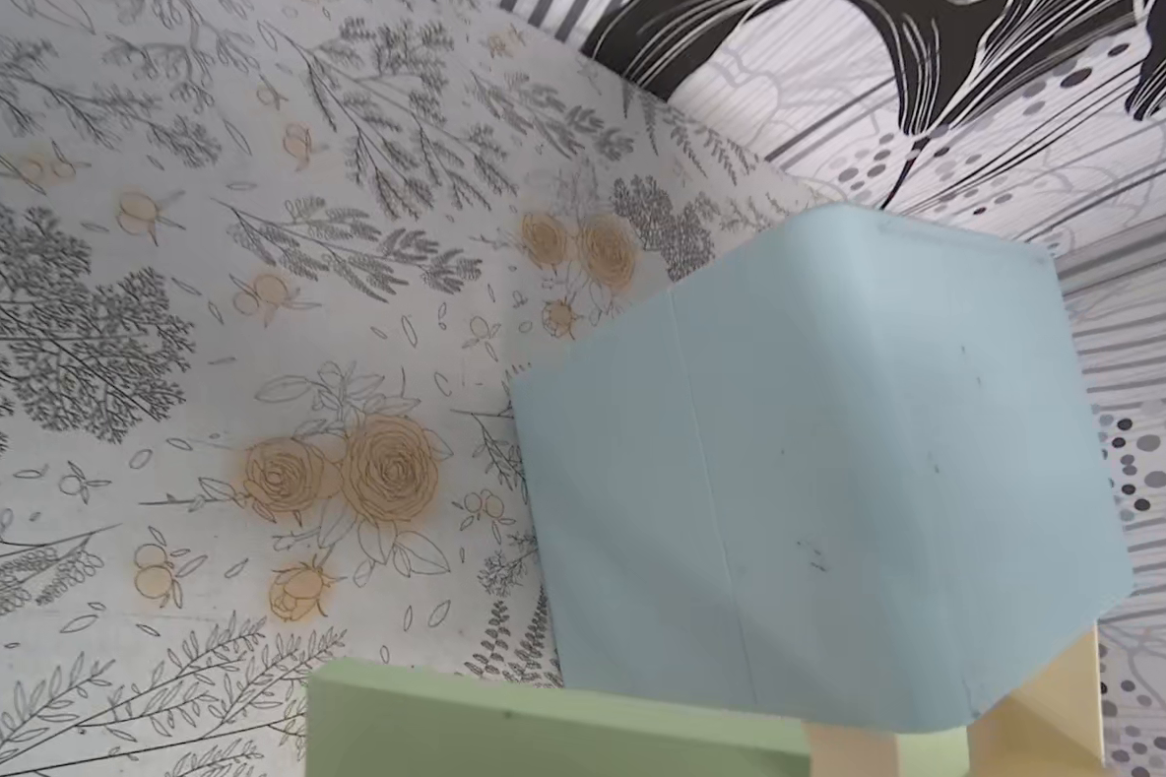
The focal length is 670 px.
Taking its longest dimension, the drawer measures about 215 mm.
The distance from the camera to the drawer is 176 mm.
